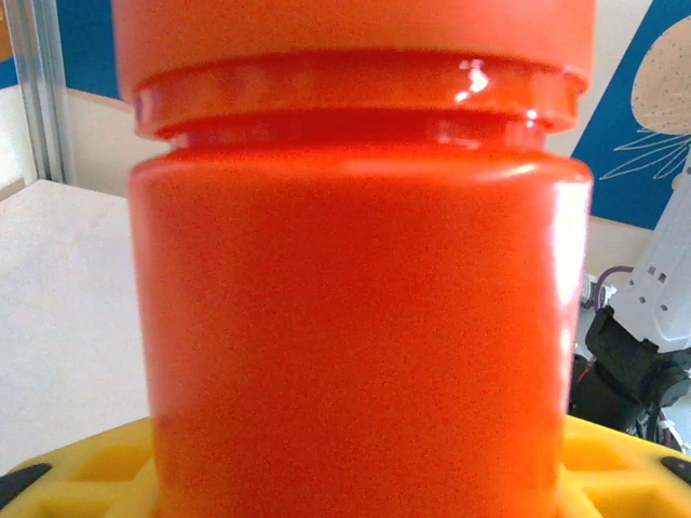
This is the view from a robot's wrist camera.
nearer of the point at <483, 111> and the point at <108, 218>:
point at <483, 111>
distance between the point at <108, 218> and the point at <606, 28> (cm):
71.3
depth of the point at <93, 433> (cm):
33.7
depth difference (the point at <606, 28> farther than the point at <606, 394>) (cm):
11.4
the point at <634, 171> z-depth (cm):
63.9
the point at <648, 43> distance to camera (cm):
55.1
